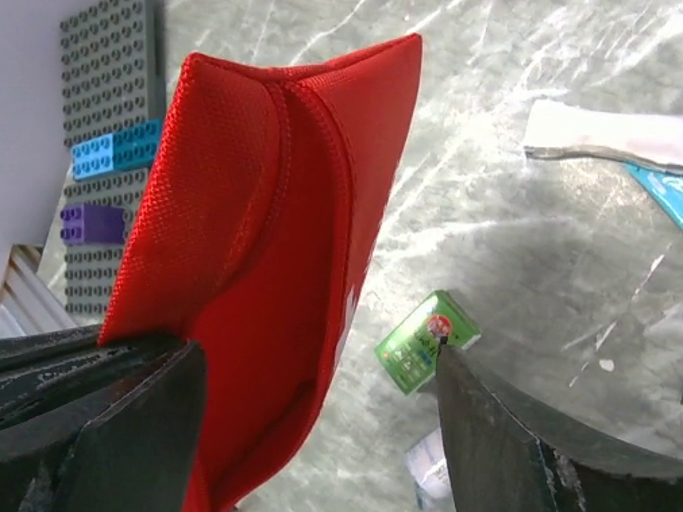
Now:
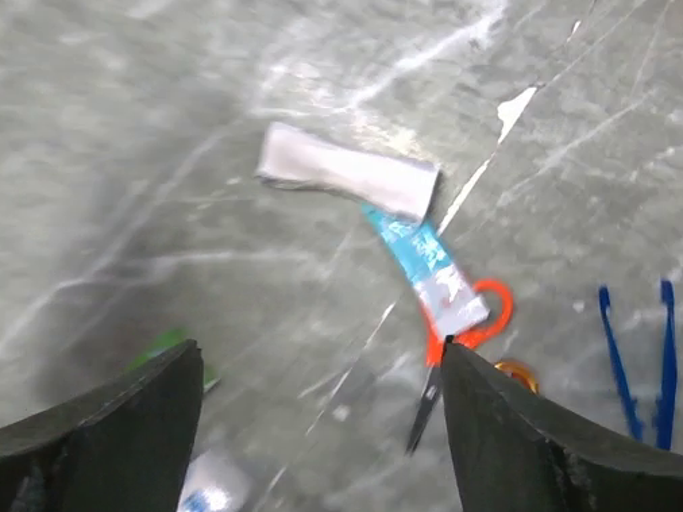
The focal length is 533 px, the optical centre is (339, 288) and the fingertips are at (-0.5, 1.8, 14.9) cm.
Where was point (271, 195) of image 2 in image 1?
[535, 165]
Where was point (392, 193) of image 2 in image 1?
[659, 150]
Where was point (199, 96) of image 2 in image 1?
[462, 90]
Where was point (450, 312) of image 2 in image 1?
out of view
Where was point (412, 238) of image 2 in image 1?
out of view
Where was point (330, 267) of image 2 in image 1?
[593, 225]
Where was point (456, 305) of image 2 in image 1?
out of view
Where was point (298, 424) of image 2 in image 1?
[562, 375]
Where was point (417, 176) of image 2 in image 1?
out of view
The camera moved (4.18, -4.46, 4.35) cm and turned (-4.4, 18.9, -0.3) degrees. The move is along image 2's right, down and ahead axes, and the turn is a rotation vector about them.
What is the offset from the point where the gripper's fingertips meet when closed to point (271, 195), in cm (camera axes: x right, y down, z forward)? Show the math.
Match in image 1: (535, 165)
Lens distortion: small
With the camera's turn undone = (535, 165) rotated by (4.4, -18.9, 0.3) degrees = (354, 130)
Disparity in x = 354 - 271 = 83 px
Pixels from centre = 354 - 339 = 15 px
Depth = (focal length · move right - pixels from centre · move ahead) / disparity = (533 · 4.18 - 15 · 4.35) / 83 = (2227.94 - 65.25) / 83 = 2162.69 / 83 = 26.1 cm
Right of the camera = (x - centre x) · depth / focal length = (271 - 339) · 26.1 / 533 = -3.3 cm
Down from the camera = (y - centre y) · depth / focal length = (195 - 288) · 26.1 / 533 = -4.6 cm
Offset = (right, down, depth) - fingertips = (-3.3, -4.6, 26.1) - (-0.5, 1.8, 14.9) = (-2.8, -6.4, 11.2) cm
Between the fingers? no
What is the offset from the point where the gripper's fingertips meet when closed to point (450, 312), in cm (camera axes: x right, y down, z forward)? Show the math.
Match in image 1: out of view, so can't triangulate
Estimated depth ≈ 23.6 cm
Right of the camera = (x - centre x) · depth / focal length = (450 - 339) · 23.6 / 533 = 4.9 cm
Down from the camera = (y - centre y) · depth / focal length = (312 - 288) · 23.6 / 533 = 1.1 cm
Offset = (right, down, depth) - fingertips = (4.9, 1.1, 23.6) - (-0.5, 1.8, 14.9) = (5.4, -0.7, 8.7) cm
Between the fingers? no
